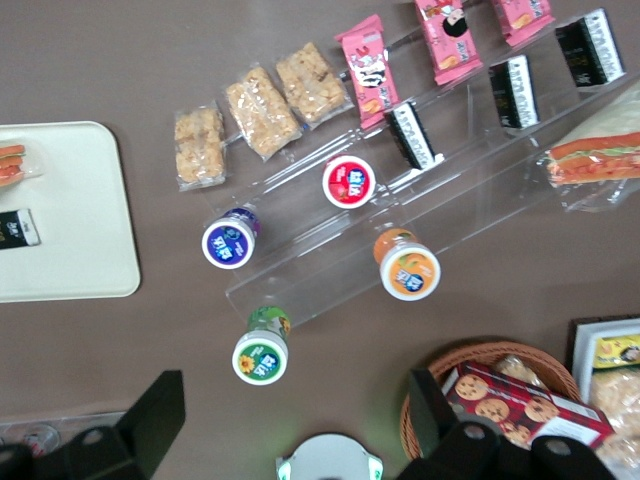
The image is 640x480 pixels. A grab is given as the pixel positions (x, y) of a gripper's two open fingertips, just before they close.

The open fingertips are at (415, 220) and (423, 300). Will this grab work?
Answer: Yes

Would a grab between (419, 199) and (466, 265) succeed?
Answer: No

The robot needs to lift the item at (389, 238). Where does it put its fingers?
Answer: [[372, 283], [436, 243]]

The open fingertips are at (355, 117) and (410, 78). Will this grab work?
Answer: No

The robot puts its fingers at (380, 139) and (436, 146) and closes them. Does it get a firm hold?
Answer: Yes

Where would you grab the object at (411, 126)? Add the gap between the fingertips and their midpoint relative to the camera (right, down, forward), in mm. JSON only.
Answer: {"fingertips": [[387, 149], [428, 128]], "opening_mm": 52, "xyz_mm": [97, -118, 447]}

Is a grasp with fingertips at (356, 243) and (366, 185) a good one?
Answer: No

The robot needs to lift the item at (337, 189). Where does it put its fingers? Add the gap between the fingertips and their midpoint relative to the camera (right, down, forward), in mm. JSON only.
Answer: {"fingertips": [[319, 198], [376, 161]], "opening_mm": 76, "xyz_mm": [26, -68, 433]}

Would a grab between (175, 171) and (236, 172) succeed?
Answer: Yes

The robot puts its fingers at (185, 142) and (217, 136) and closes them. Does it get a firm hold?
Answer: No

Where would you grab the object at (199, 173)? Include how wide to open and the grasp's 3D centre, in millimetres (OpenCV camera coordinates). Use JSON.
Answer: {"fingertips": [[170, 153], [235, 154]], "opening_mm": 90, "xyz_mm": [-168, -120, 532]}

